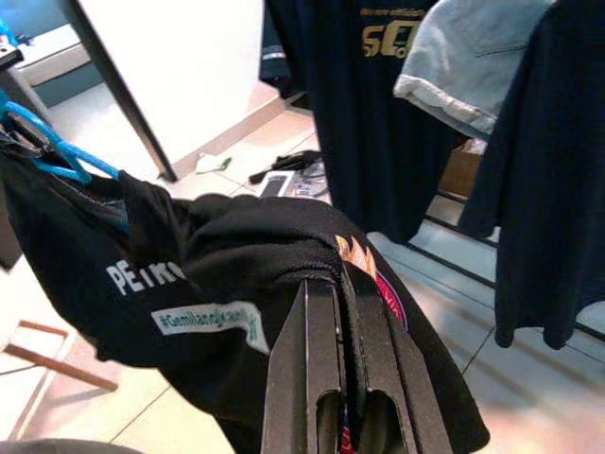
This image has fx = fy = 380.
Checking point column 338, row 312 against point column 594, row 282, the one with less depth is point column 338, row 312.
From the look of it, point column 404, row 365 is 7.4 cm from the camera.
Measured point to point, point column 394, row 404 and point column 404, row 365 are 1.0 cm apart.
From the look of it, point column 48, row 246 is 32.2 cm from the camera.
